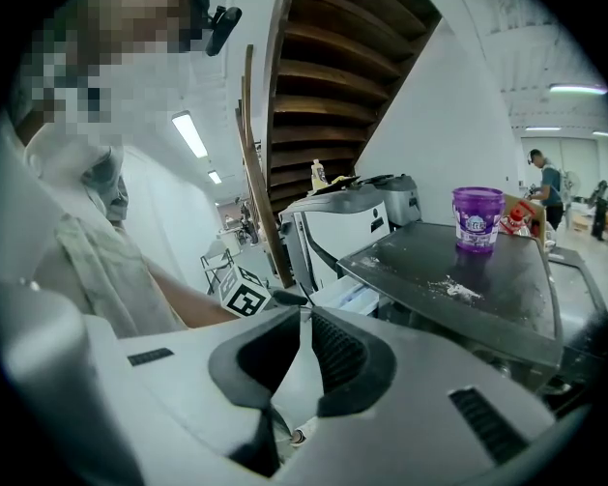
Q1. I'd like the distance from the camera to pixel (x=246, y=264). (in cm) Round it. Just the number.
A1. 328

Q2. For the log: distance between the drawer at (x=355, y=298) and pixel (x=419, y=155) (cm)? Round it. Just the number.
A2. 156

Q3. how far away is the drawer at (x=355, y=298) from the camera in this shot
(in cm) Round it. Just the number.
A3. 40

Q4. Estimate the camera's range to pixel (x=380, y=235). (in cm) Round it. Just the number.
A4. 80

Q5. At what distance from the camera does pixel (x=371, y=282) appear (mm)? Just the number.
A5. 350

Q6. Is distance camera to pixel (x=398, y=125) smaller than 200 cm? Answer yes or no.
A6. Yes

